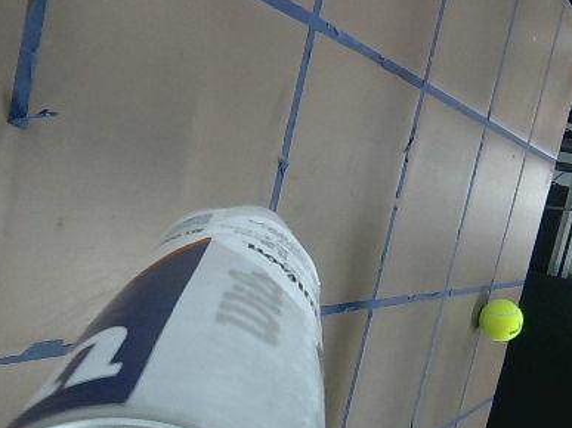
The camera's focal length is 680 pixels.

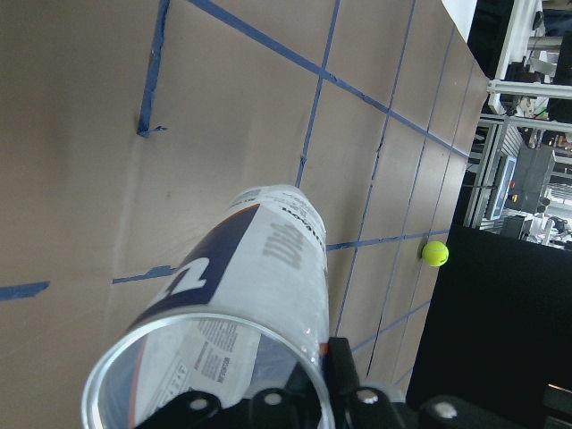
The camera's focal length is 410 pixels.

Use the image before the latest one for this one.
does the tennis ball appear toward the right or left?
Right.
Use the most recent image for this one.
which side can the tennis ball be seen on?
Right.
